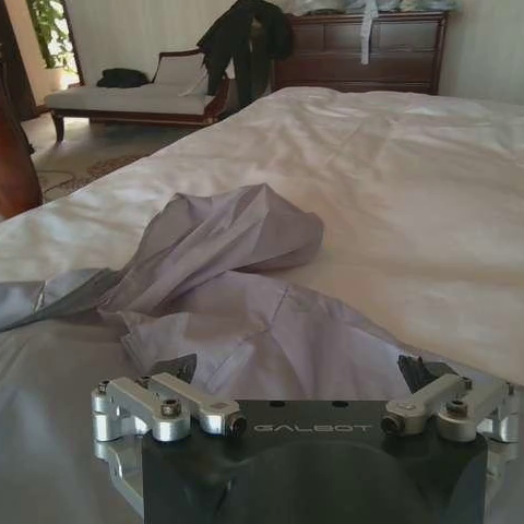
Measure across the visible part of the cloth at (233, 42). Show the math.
True span: about 45.9 cm
Edges: (212, 25), (267, 70)
Span in pixels = sqrt((267 - 212)^2 + (70 - 25)^2) = 71 px
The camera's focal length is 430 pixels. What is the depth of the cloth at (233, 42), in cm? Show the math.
Distance = focal length * true span / span in pixels = 430 * 45.9 / 71 = 278.0 cm
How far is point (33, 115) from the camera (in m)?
4.703
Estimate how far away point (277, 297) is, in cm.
40.2
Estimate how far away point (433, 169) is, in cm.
79.5
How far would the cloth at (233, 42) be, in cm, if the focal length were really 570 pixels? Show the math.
Distance = focal length * true span / span in pixels = 570 * 45.9 / 71 = 368.5 cm
